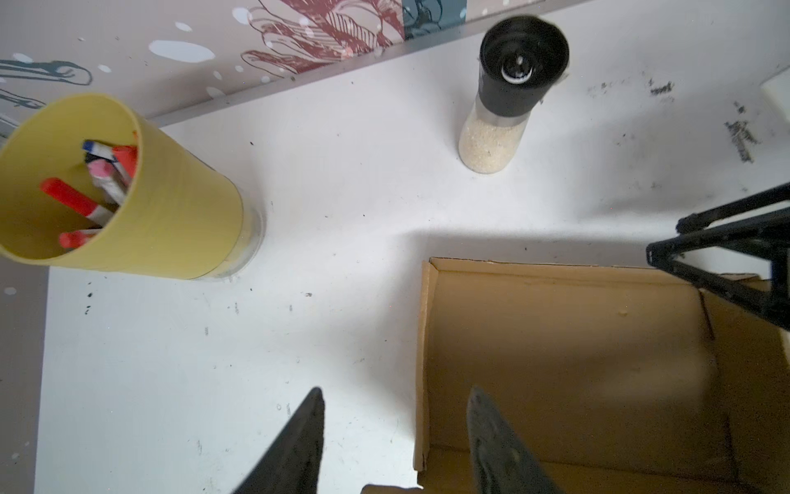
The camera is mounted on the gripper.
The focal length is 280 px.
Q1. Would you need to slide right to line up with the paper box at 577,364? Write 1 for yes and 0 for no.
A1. 1

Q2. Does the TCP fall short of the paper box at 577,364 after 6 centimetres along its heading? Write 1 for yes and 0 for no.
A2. 1

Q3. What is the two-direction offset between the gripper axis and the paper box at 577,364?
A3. right: 17.6 centimetres, then down: 12.7 centimetres

